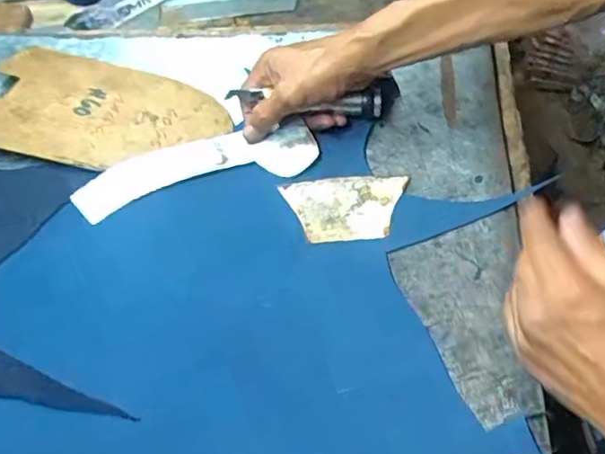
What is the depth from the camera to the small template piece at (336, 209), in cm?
50.4
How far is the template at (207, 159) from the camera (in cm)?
51.5
